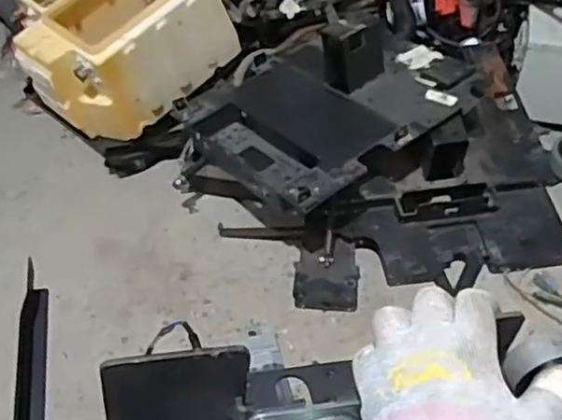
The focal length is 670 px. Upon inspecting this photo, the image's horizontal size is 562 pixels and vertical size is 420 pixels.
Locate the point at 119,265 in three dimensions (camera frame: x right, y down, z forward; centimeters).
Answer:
(-29.2, 10.1, 119.5)

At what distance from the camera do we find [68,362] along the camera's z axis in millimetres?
1085

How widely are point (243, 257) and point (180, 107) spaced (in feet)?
1.051

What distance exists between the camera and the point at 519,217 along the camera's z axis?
118.0 cm

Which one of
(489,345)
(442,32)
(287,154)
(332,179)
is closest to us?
(489,345)

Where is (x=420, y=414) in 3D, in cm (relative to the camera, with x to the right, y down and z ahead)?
(7.1, 10.6, 34.2)

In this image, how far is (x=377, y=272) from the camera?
120.6 cm

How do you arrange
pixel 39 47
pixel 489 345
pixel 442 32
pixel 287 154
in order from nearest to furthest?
pixel 489 345
pixel 287 154
pixel 39 47
pixel 442 32

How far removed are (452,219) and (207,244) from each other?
45.0 centimetres

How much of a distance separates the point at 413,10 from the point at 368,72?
0.386 meters

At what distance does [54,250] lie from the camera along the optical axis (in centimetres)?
120.6

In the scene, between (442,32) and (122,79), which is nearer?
(122,79)

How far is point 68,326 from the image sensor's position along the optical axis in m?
1.111

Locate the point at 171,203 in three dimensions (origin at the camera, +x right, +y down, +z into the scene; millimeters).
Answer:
(-217, -13, 1324)

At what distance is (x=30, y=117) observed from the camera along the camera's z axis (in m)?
1.557

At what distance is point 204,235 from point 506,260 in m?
0.548

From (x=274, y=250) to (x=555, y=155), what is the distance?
60.1 centimetres

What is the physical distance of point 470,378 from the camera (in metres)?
0.356

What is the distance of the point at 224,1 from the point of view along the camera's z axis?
1562mm

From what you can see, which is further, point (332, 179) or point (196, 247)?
point (196, 247)

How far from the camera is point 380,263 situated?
1215mm

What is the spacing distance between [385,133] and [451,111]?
12.6cm
